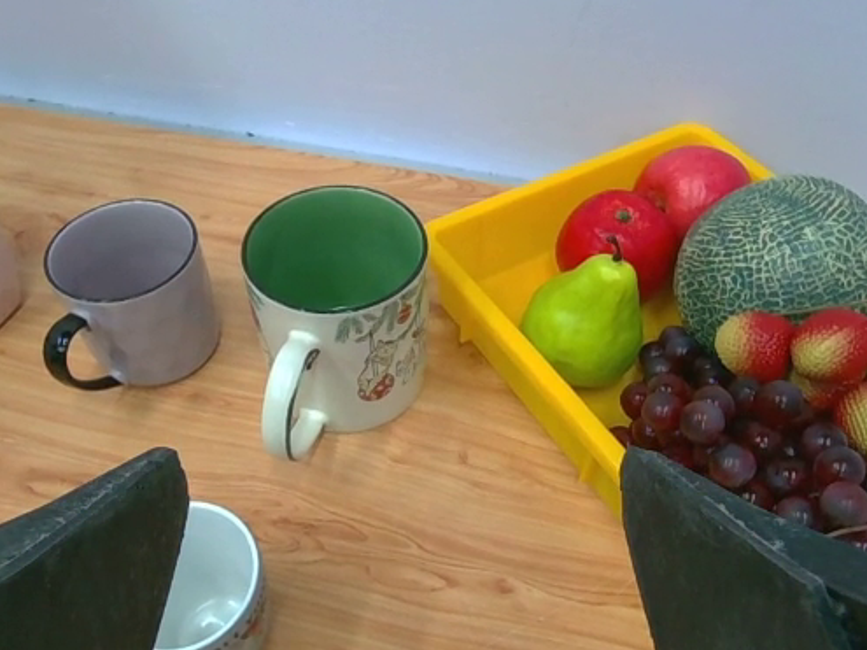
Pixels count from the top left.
(1) Suppose the photo fades out column by column, beginning on the right. Is the green pear at (x=584, y=317) gone before the middle of the picture?
Solution: Yes.
(2) Moving the netted melon at (x=785, y=251) only sideways to close the gap with the green pear at (x=584, y=317), does it go right or left?
Solution: Left.
(3) Where would you grab the netted melon at (x=785, y=251), its left or right side, to pull it out toward the nearest side edge of the image?
Solution: Right.
